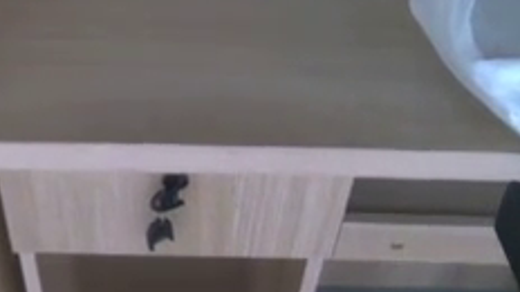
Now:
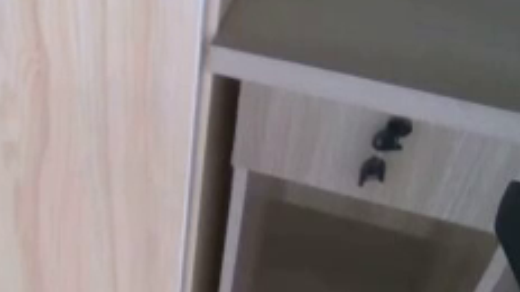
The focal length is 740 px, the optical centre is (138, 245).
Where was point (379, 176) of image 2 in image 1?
[168, 235]
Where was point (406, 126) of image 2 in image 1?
[183, 180]
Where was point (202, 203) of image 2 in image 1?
out of view
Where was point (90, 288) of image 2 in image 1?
out of view
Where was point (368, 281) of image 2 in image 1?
out of view
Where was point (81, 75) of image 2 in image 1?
out of view
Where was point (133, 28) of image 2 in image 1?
out of view
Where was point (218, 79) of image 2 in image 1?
out of view
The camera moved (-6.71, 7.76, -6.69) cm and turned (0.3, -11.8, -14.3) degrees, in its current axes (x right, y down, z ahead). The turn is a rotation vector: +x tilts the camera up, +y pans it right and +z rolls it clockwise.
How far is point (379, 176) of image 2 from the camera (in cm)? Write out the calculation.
Match in image 1: (168, 235)
Lens distortion: small
Corrected for the turn = (168, 235) rotated by (-0.3, 11.8, 14.3) degrees = (324, 266)
Shift in y = 266 - 176 = 90 px
Pixels from centre = 266 - 245 = 21 px
Depth = (focal length · move down - pixels from centre · move ahead) / shift = (740 · 7.76 - 21 · (-6.69)) / 90 = (5742.4 - (-140.49)) / 90 = 5882.89 / 90 = 65.4 cm
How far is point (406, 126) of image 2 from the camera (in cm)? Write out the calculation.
Match in image 1: (183, 180)
Lens distortion: small
Corrected for the turn = (183, 180) rotated by (-0.3, 11.8, 14.3) degrees = (353, 215)
Shift in y = 215 - 126 = 89 px
Pixels from centre = 215 - 245 = -30 px
Depth = (focal length · move down - pixels from centre · move ahead) / shift = (740 · 7.76 - (-30) · (-6.69)) / 89 = (5742.4 - 200.7) / 89 = 5541.7 / 89 = 62.3 cm
